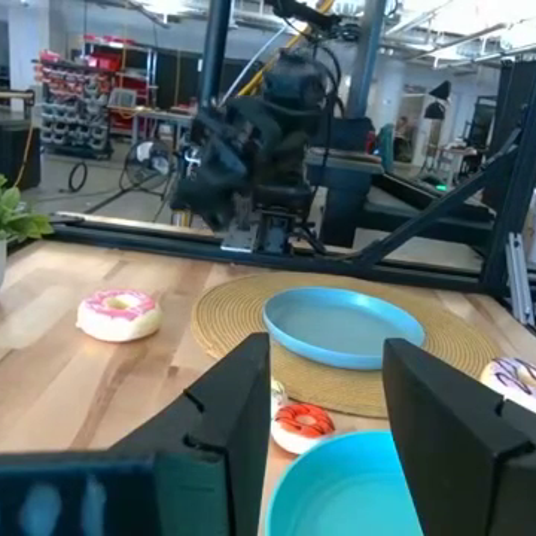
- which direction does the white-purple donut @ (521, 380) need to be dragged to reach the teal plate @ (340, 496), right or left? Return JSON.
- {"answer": "left"}
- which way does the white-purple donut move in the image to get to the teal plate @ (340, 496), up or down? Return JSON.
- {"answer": "down"}
